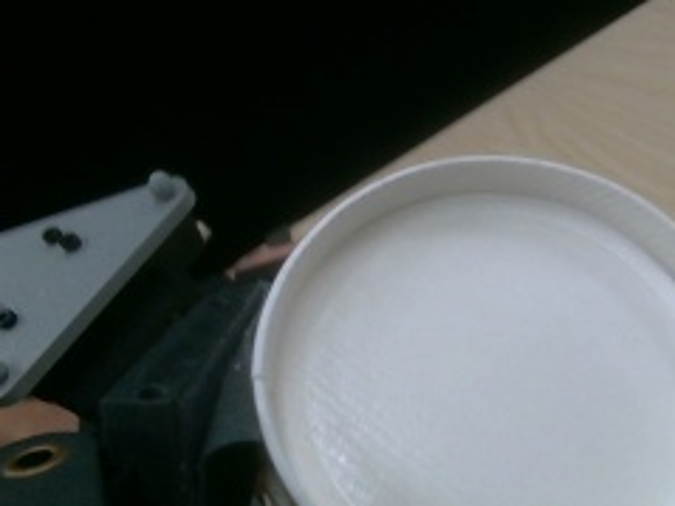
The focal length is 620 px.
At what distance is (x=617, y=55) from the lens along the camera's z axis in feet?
1.473

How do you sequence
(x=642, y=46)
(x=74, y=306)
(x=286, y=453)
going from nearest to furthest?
(x=286, y=453), (x=74, y=306), (x=642, y=46)

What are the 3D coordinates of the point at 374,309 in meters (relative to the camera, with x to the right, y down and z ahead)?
(0.005, 0.008, 0.081)

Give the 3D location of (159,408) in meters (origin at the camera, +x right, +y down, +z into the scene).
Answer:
(-0.018, 0.017, 0.068)

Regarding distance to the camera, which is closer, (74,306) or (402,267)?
(402,267)

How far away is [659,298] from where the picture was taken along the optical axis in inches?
2.98

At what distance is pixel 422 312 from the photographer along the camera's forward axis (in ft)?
0.264

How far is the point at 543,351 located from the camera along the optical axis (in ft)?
0.248

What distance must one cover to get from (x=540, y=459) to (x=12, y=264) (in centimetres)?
13.7

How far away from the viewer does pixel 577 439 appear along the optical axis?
0.070 m

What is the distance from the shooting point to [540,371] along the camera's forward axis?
0.075 meters

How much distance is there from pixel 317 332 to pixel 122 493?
2.8 cm

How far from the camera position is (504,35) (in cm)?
64.3

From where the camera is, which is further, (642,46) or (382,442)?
(642,46)

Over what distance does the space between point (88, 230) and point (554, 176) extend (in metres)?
0.119

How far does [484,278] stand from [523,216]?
1.1 cm

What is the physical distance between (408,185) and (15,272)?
0.372ft

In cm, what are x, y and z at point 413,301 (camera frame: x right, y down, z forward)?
(1.0, 0.6, 8.1)

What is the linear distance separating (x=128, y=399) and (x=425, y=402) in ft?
0.110

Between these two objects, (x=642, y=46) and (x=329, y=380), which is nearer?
(x=329, y=380)

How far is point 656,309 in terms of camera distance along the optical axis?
0.075 meters

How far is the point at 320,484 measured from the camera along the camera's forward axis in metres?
0.070

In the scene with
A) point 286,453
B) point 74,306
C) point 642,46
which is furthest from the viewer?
point 642,46
